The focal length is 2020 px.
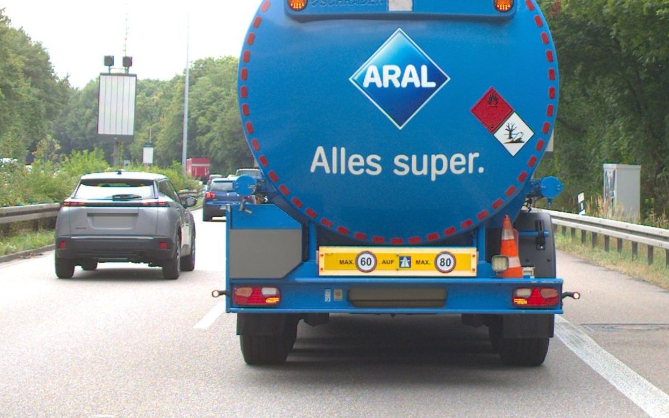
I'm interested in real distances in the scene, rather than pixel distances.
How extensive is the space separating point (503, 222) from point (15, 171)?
33.3 metres

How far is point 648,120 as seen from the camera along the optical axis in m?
57.2

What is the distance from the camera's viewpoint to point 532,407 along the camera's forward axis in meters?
13.7

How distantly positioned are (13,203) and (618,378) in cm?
2406

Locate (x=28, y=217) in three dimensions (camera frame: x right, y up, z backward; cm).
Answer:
(-601, -17, -3984)

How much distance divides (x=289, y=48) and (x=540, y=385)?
3200mm

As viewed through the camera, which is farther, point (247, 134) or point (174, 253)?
point (174, 253)

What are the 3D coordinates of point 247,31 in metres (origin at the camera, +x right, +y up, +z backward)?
(-0.60, 1.23, -14.08)

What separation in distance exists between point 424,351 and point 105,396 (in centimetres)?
450

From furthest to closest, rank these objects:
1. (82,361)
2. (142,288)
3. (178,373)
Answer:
(142,288), (82,361), (178,373)

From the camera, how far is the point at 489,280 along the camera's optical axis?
13.8 meters

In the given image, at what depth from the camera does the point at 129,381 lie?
15274mm

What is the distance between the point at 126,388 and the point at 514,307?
2.94 m

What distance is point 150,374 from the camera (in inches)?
620

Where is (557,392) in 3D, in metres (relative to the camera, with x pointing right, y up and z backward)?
(1.60, -1.31, -14.45)

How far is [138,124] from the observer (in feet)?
230

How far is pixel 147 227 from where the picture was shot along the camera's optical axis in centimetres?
2771

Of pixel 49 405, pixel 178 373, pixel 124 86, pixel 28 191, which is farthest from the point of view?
pixel 124 86

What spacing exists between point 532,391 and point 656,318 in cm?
792

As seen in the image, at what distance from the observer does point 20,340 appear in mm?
18901

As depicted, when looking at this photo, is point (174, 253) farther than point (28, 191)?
No

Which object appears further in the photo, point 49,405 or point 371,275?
point 371,275

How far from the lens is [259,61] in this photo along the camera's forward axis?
16.6 m
